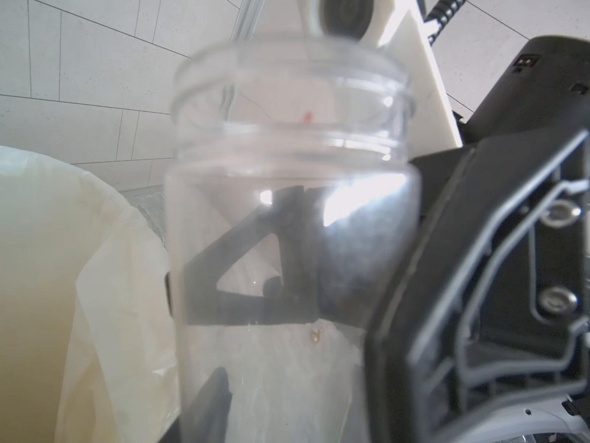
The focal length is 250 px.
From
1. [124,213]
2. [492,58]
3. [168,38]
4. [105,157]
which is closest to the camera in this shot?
[124,213]

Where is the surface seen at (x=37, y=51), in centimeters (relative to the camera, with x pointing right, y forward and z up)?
(-38.5, 37.2, 23.8)

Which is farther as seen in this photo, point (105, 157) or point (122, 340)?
point (105, 157)

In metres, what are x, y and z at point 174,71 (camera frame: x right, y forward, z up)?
(-0.268, 0.560, 0.312)

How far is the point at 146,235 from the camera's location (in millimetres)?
186

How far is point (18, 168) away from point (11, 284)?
95 mm

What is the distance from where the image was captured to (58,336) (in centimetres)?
23.2

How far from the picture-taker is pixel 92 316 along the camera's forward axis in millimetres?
168

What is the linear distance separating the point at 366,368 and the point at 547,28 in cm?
63.7

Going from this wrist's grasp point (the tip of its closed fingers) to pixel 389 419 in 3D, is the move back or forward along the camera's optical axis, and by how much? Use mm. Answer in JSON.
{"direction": "back", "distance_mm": 52}

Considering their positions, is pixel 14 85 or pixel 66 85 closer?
pixel 14 85

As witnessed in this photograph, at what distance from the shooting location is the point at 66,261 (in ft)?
0.693

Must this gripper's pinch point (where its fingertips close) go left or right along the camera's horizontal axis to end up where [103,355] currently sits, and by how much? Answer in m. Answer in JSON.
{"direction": "left", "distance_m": 0.128}

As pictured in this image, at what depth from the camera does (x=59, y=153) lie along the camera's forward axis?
47.6cm

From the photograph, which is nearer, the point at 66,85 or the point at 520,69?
the point at 520,69

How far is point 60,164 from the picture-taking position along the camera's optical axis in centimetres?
19.4

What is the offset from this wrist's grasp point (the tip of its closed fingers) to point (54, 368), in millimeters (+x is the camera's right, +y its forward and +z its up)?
(-241, 145, -85)

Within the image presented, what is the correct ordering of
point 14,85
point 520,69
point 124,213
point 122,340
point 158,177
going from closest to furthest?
point 520,69 < point 122,340 < point 124,213 < point 14,85 < point 158,177

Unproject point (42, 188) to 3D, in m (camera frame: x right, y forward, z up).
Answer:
(-0.196, 0.189, 0.024)

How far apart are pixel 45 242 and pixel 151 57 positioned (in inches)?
17.78

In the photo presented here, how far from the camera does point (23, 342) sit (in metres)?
0.218

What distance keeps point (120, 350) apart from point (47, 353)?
153mm

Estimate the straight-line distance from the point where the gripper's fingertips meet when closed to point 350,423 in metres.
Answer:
0.041

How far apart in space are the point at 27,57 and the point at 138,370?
48.7 centimetres

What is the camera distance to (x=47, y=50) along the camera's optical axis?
1.245ft

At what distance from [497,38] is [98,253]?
0.655 m

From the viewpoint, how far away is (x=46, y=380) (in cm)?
23.7
